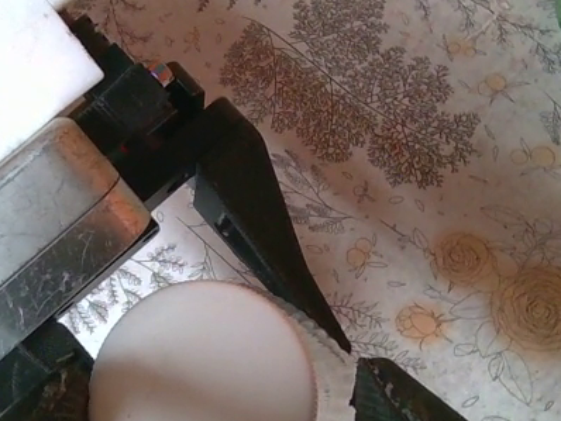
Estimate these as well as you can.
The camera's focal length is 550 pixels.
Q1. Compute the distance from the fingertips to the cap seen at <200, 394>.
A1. 0.3 inches.

